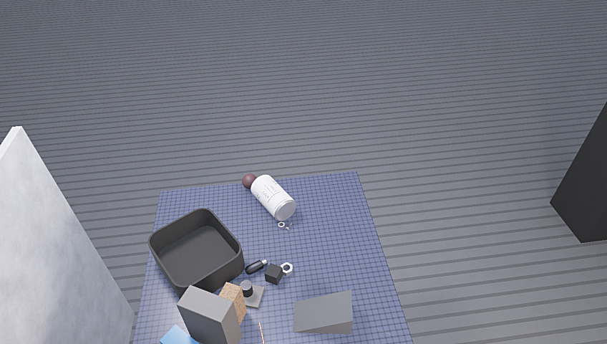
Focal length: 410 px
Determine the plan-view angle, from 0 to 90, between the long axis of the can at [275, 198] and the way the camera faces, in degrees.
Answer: 35
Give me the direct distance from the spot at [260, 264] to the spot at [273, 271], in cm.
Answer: 4.2
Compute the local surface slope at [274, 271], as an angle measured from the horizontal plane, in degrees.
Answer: 1
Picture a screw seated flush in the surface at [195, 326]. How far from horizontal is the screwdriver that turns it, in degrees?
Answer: 0
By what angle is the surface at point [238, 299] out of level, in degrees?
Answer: 89
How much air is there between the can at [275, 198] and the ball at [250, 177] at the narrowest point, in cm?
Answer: 1.7
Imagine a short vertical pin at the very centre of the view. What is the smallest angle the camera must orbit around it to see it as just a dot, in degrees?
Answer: 47
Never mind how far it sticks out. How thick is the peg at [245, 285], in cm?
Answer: 2.5
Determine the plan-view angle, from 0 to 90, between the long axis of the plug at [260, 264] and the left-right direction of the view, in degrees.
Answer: 31
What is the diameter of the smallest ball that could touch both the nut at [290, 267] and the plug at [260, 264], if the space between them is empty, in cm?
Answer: 3.1
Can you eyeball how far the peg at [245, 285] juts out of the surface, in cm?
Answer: 2.8
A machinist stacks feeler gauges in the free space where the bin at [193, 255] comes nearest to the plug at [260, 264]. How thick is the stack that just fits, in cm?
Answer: 0.6
